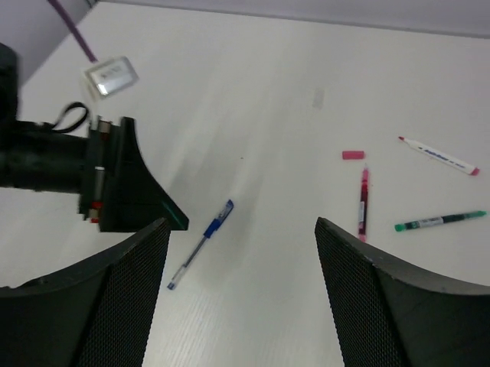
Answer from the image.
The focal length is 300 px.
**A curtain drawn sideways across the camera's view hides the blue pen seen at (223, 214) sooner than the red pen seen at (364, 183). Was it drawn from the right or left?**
Left.

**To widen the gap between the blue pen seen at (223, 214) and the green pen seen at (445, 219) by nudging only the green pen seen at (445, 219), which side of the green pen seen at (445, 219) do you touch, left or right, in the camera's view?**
Left.

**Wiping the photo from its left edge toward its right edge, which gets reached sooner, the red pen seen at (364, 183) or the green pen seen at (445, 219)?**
The red pen.

